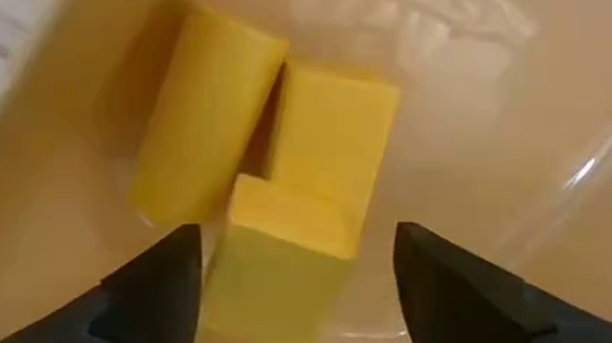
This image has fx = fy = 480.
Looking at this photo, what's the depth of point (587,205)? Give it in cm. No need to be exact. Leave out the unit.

18

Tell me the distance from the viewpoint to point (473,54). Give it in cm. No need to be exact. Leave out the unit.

16

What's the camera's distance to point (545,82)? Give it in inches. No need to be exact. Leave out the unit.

6

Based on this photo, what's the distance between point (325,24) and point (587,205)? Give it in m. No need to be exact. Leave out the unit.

0.11

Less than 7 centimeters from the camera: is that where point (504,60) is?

no

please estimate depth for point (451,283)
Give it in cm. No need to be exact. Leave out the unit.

8

